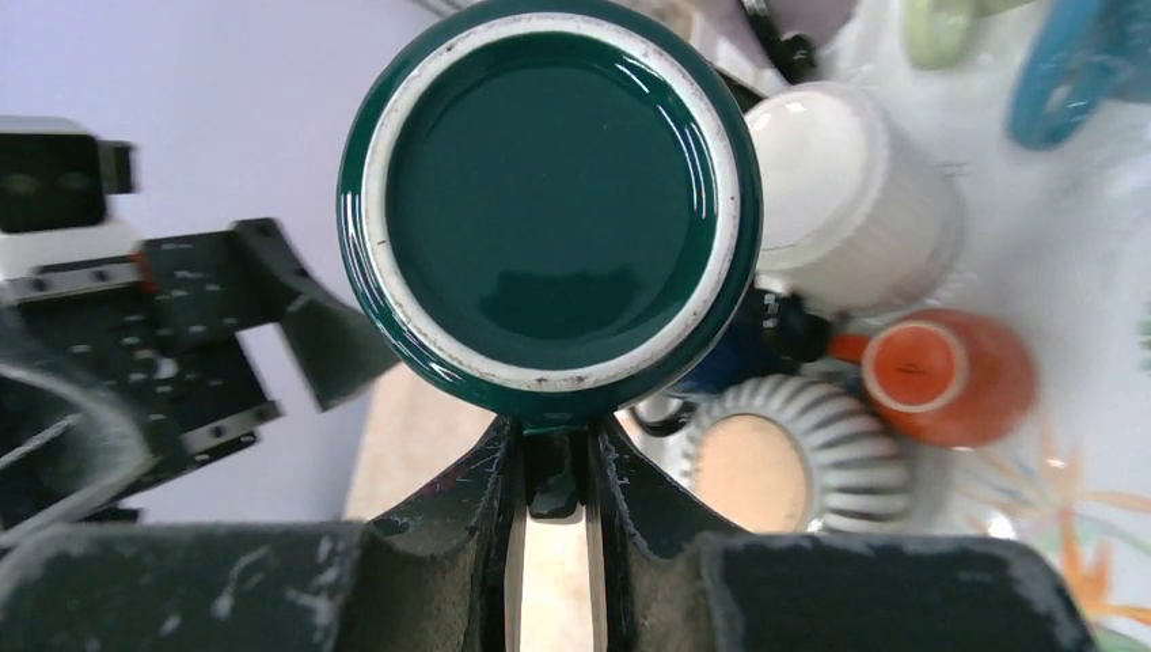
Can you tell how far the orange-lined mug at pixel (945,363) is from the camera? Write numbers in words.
Two hundred thirty millimetres.
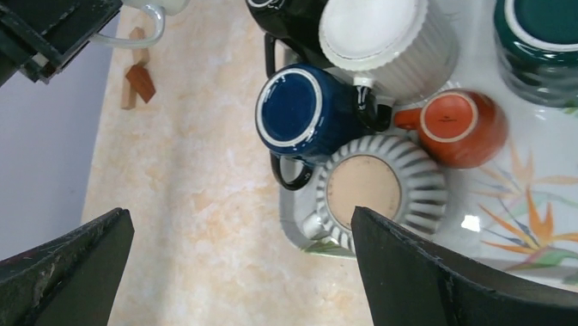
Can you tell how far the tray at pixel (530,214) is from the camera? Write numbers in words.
Two hundred seventy-six millimetres.
